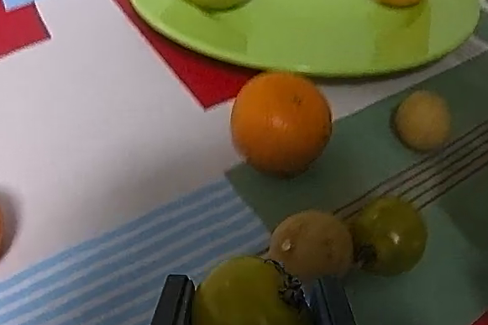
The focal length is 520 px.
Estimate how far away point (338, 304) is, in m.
0.105
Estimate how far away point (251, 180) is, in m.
0.214
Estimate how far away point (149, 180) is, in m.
0.212
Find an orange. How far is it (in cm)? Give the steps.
Position in the image: (279, 117)
Edge pixels: (241, 89), (317, 154)
Span in pixels = √((317 - 241)² + (154 - 89)²) = 100 px
Actual span ≈ 4.0 cm
Distance from the camera = focal length · actual span / span in pixels = 520 · 4.0 / 100 = 20.8 cm
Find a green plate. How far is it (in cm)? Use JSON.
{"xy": [311, 14], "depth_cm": 29.5}
